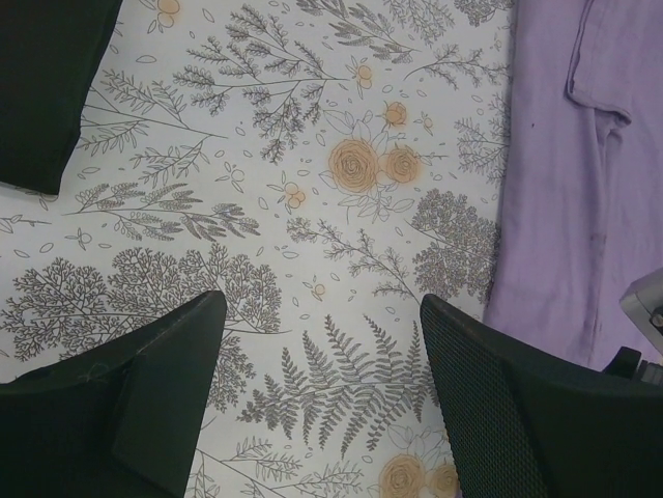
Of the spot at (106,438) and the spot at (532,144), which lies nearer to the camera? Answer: The spot at (106,438).
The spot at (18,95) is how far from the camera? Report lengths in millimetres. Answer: 208 mm.
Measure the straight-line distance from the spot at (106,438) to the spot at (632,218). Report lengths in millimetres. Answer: 492 mm.
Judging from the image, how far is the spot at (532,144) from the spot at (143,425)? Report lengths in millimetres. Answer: 379 mm.
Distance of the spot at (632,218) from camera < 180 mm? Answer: No.
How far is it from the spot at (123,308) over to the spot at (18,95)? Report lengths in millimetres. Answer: 125 mm.
